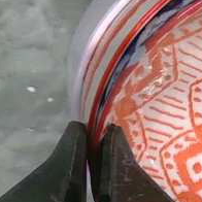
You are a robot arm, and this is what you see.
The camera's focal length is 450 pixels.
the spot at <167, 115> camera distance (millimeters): 169
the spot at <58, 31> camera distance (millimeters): 212
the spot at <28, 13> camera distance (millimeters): 205
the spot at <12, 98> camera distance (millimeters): 220
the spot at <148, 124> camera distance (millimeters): 167
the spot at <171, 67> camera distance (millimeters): 164
